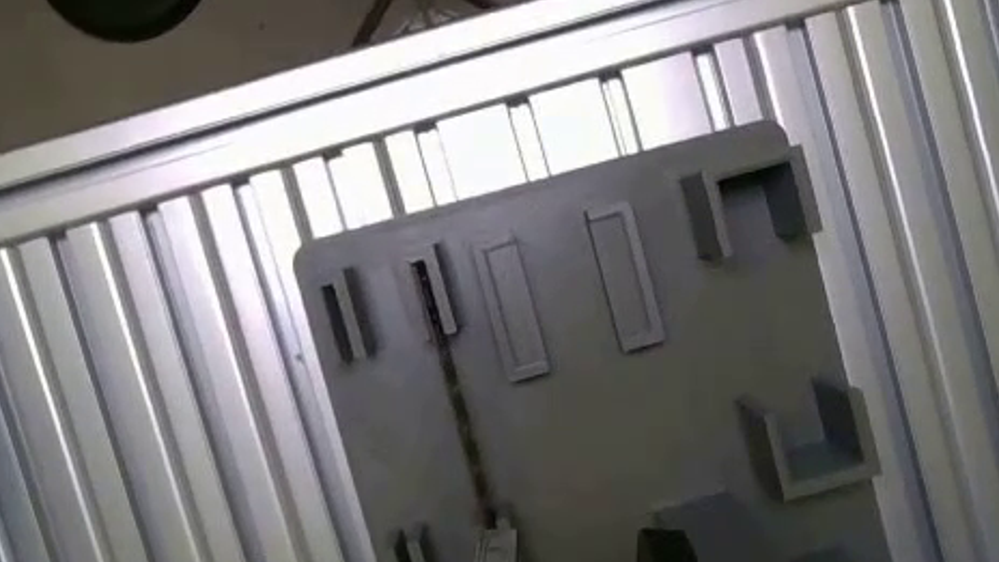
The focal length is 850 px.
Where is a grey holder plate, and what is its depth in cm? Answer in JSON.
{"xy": [634, 308], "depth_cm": 34.0}
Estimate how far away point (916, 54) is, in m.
0.348
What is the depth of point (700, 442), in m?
0.350
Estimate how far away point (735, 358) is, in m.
0.348
